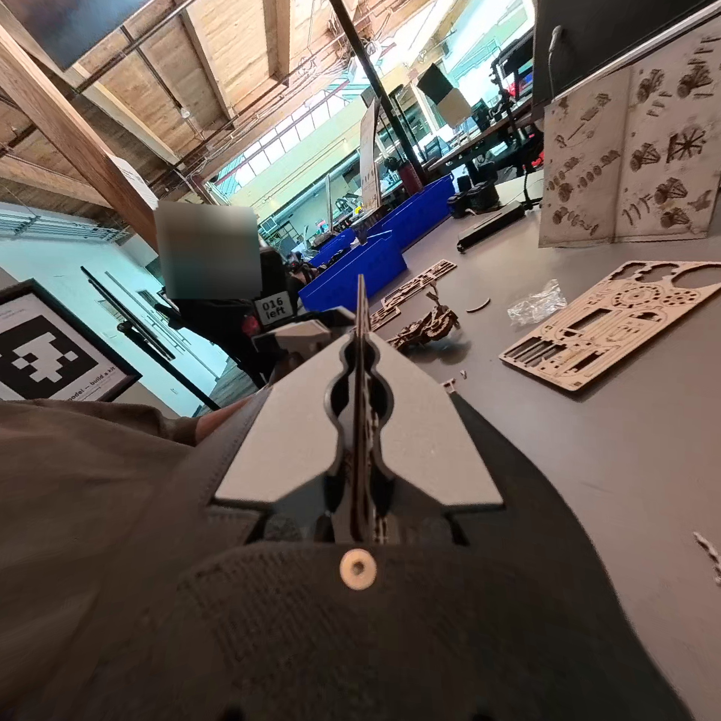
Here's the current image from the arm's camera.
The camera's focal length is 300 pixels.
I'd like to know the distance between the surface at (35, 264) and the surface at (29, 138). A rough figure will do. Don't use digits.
One hundred thirty-two centimetres.

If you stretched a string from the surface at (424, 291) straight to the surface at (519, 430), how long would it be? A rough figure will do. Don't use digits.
Forty-one centimetres.

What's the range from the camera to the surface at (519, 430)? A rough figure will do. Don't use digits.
Twenty-four centimetres.

